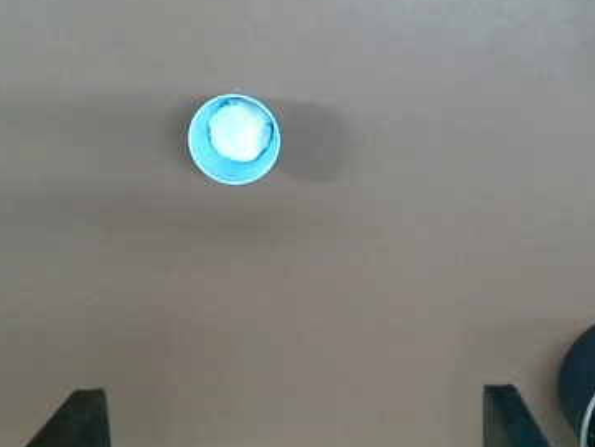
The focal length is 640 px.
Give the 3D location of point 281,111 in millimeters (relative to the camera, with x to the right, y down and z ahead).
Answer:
(-15, -108, 605)

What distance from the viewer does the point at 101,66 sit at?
60.4 centimetres

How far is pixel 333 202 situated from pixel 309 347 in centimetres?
15.9

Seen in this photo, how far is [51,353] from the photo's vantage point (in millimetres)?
700

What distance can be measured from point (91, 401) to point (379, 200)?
0.488m

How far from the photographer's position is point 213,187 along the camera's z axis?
24.89 inches

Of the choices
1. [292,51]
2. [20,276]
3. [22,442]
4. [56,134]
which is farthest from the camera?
[22,442]

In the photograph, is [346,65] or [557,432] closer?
[346,65]

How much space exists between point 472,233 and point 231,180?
24.4cm

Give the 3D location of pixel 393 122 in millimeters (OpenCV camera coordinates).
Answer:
(92, -97, 601)

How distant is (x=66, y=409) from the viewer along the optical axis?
5.69 inches

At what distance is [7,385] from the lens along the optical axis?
71.5cm

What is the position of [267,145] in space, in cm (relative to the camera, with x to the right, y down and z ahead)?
(-2.7, -7.3, 59.3)

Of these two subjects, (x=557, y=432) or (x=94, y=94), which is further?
(x=557, y=432)

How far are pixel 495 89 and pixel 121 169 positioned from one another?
1.211 ft

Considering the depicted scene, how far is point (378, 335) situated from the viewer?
66.9 centimetres

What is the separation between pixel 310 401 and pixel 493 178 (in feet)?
0.996

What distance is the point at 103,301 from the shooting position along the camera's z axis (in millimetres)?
678

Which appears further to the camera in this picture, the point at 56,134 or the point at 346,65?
the point at 56,134

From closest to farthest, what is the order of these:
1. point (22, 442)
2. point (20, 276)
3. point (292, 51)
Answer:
point (292, 51)
point (20, 276)
point (22, 442)

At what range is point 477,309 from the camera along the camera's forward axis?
653 mm

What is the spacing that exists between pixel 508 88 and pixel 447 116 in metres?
0.063

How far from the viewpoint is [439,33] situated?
1.877ft
